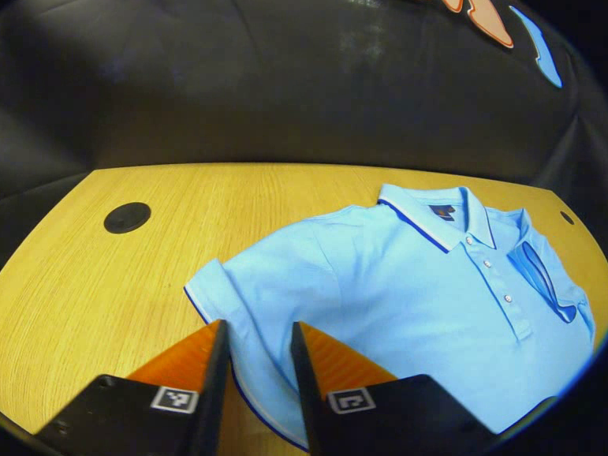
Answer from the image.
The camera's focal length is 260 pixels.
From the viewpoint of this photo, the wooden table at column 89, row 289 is 14.4 centimetres away.
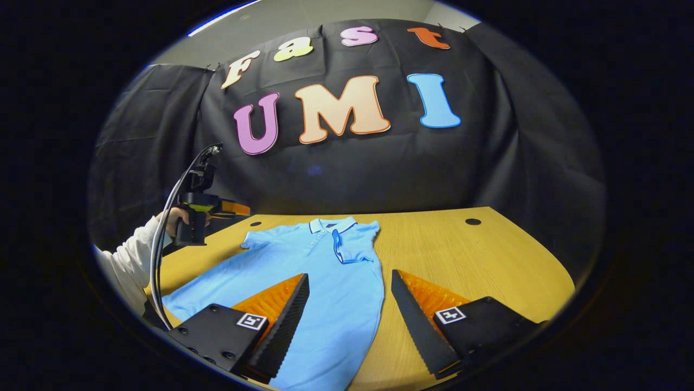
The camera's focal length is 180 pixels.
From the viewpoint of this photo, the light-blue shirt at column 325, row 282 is 30.6 centimetres away.
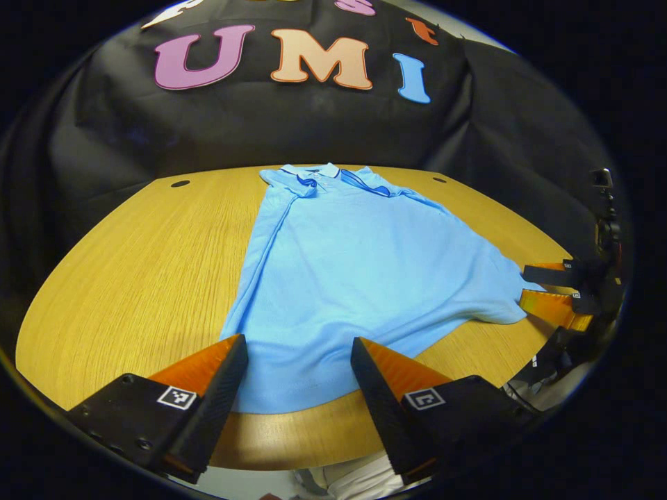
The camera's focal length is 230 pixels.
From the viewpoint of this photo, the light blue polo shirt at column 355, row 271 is 24.1 centimetres away.
